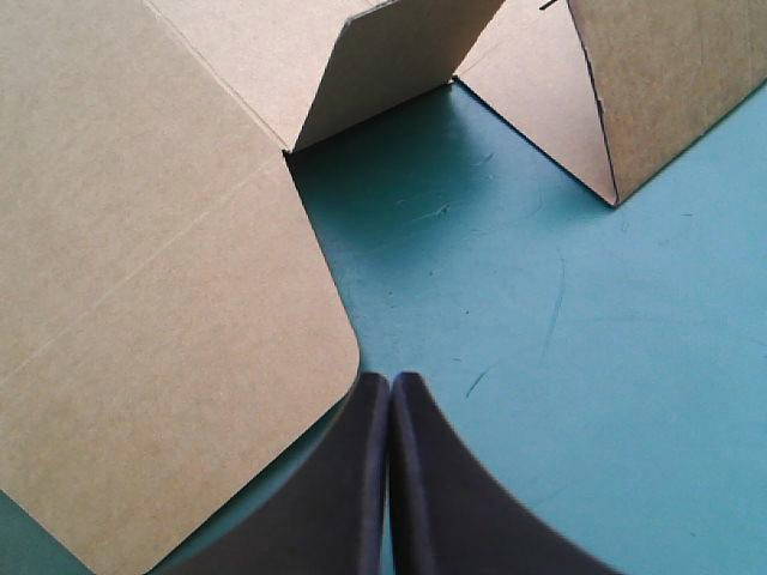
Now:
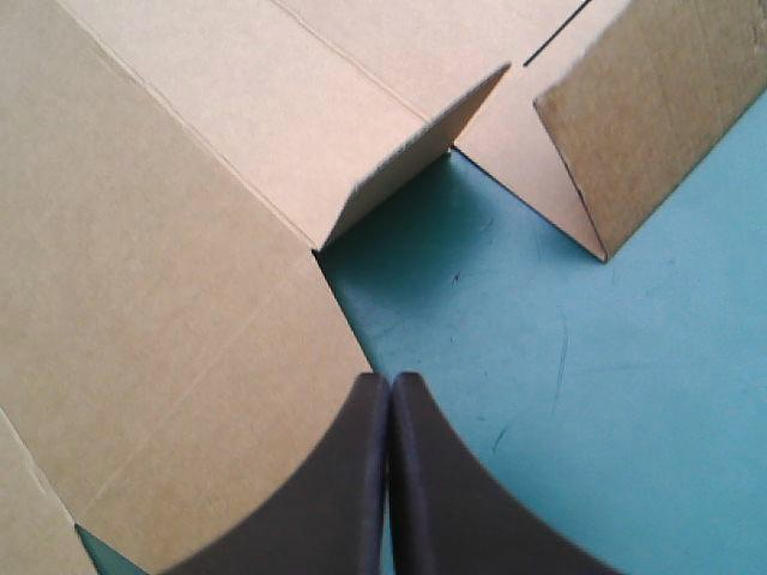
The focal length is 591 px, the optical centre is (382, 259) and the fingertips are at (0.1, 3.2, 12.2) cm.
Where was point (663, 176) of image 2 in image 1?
[687, 119]
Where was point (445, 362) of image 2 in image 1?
[420, 296]
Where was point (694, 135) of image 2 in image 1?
[723, 82]
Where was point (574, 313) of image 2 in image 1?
[575, 258]
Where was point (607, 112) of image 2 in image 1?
[639, 16]
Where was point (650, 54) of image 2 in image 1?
out of view
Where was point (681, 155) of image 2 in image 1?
[707, 100]
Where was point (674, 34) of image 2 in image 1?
out of view
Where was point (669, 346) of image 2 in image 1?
[680, 302]
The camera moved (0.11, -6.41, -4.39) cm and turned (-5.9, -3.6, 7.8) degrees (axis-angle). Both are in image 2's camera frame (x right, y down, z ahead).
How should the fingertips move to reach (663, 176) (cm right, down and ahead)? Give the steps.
In image 1: (687, 119)
Lens distortion: small
With the camera's turn undone = (687, 119) rotated by (5.9, 3.6, -7.8) degrees = (719, 1)
Parallax in y = 1 - 176 = -175 px
Pixels from centre = 1 - 259 = -258 px
Depth = (focal length * move down - pixels from centre * move ahead) / parallax = (591 * (-6.41) - (-258) * (-4.39)) / (-175) = (-3788.31 - 1132.62) / (-175) = -4920.93 / (-175) = 28.1 cm
Right of the camera: about 13.2 cm
Down from the camera: about -3.9 cm
From the fingertips = (right, down, depth) - fingertips = (13.2, -3.9, 28.1) - (0.1, 3.2, 12.2) = (13.1, -7.1, 15.9) cm
Between the fingers? no
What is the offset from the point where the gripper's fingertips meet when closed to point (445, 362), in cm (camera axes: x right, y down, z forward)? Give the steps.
In image 1: (420, 296)
Lens distortion: small
With the camera's turn undone = (420, 296) rotated by (5.9, 3.6, -7.8) degrees = (458, 227)
Parallax in y = 227 - 362 = -135 px
Pixels from centre = 227 - 259 = -32 px
Depth = (focal length * move down - pixels from centre * move ahead) / parallax = (591 * (-6.41) - (-32) * (-4.39)) / (-135) = (-3788.31 - 140.48) / (-135) = -3928.79 / (-135) = 29.1 cm
Right of the camera = (x - centre x) * depth / focal length = (445 - 382) * 29.1 / 591 = 3.1 cm
Down from the camera = (y - centre y) * depth / focal length = (362 - 259) * 29.1 / 591 = 5.1 cm
From the fingertips = (right, down, depth) - fingertips = (3.1, 5.1, 29.1) - (0.1, 3.2, 12.2) = (3.0, 1.9, 16.9) cm
Between the fingers? no
